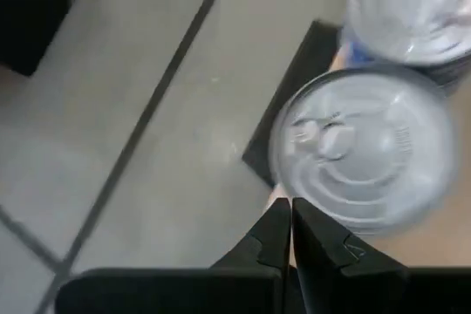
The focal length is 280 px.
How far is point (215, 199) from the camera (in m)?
1.273
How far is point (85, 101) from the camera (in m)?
1.659
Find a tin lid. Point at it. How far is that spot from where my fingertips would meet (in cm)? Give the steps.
Where the fingertips would meet: at (291, 209), depth ≈ 11.0 cm
Tin lid: at (364, 155), depth ≈ 13.2 cm
Forward = object depth - fingertip depth = 13.2 - 11.0 = 2.2 cm
Right of the fingertips ≈ 3.6 cm
Down from the fingertips ≈ -2.1 cm
Straight-line distance = √(forward² + right² + down²) = √(2.2² + 3.6² + (-2.1)²) = 4.7 cm
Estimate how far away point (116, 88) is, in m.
1.609
